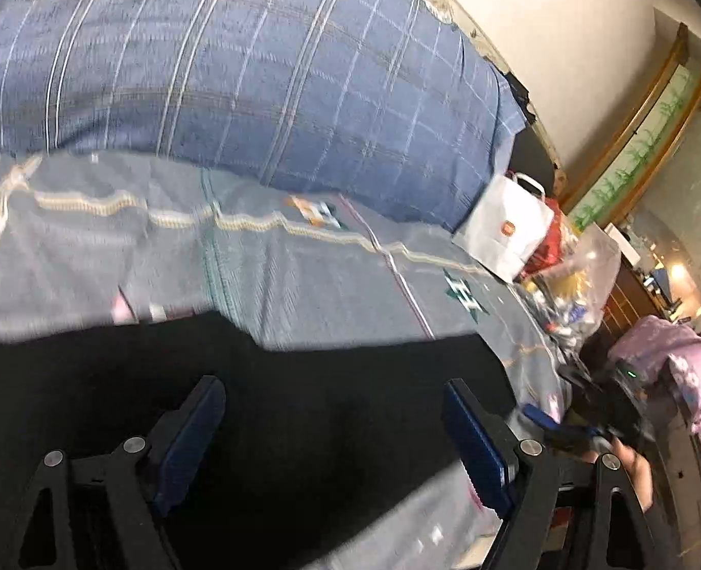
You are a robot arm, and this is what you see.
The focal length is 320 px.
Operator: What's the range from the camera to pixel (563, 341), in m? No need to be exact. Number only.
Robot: 0.71
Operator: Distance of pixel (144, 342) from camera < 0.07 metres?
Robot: No.
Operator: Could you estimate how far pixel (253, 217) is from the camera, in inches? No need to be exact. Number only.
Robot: 12
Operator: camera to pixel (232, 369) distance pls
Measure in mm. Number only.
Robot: 162
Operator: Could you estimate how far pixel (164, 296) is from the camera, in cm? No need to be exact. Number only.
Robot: 18
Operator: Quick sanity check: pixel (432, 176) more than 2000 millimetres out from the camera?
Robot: No.
